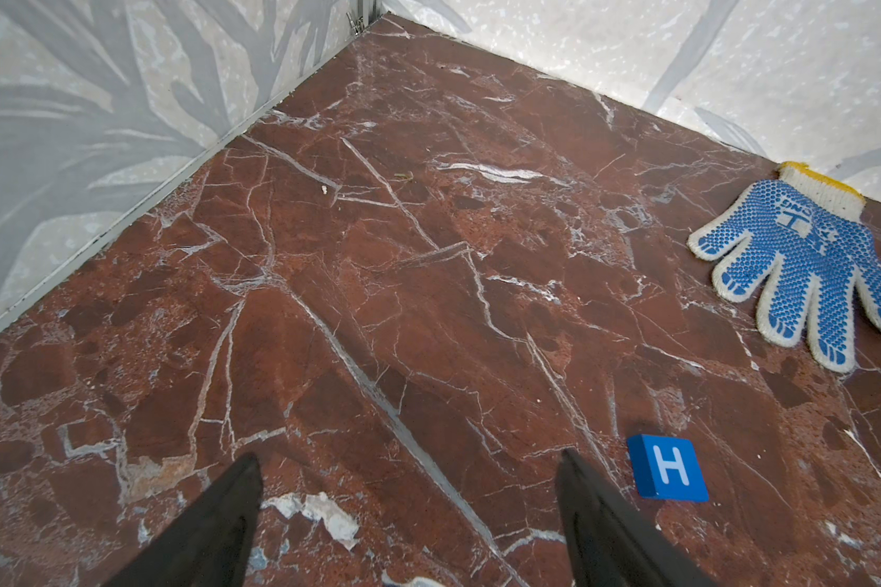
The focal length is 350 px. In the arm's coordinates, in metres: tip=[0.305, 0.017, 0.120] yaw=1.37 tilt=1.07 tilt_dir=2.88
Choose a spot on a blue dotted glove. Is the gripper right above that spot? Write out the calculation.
Blue dotted glove: at (793, 233)
Where the gripper would land: (376, 501)
Error right in the picture ≈ 0.364 m
Error up in the picture ≈ 0.188 m
Picture right, in the arm's axes = (cos(yaw), sin(yaw)) = (cos(1.37), sin(1.37)) = (0.199, 0.980)
Picture up, in the arm's axes = (-sin(yaw), cos(yaw)) = (-0.980, 0.199)
Move = error right × picture right + error up × picture up = 0.364 × (0.199, 0.980) + 0.188 × (-0.980, 0.199) = (-0.112, 0.394) m
New position = tip + move = (0.305, 0.017) + (-0.112, 0.394) = (0.193, 0.411) m
Length of the move = √((-0.112)² + 0.394²) = 0.410 m
Lined up (within 0.02 m)? 0.410 ≥ 0.02, so no
